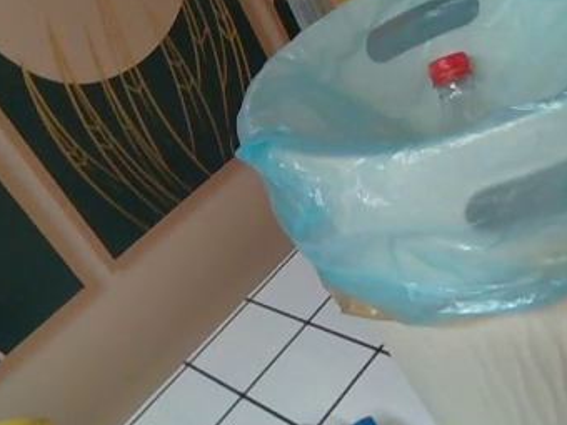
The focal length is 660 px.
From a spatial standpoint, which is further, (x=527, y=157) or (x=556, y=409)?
(x=556, y=409)

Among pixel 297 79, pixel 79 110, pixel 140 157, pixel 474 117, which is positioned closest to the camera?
pixel 297 79

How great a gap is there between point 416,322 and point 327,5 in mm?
611

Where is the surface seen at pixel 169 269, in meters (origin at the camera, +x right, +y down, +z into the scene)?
(-0.135, 0.067, 0.787)

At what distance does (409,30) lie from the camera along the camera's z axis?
1.593 ft

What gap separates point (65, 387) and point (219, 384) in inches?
7.05

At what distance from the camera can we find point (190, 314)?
2.657 ft

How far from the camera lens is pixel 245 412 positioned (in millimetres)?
624

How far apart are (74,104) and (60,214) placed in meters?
0.116

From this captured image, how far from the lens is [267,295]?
2.478 ft

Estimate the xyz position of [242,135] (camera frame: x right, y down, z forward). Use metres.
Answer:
(-0.022, -0.042, 0.363)

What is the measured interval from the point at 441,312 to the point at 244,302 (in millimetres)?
467

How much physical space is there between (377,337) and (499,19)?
0.309m

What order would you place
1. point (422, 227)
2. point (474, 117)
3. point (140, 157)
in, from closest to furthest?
point (422, 227)
point (474, 117)
point (140, 157)

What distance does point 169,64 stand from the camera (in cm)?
75.6

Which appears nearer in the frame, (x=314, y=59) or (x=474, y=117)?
(x=314, y=59)

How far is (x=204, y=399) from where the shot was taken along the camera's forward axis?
0.665m

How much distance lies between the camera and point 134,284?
761 millimetres

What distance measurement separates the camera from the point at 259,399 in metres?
0.630

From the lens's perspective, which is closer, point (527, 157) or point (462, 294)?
point (527, 157)

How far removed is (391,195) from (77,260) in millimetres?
515

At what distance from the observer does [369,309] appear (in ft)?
1.189

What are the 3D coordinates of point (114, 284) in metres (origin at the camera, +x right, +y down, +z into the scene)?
(-0.189, 0.080, 0.745)
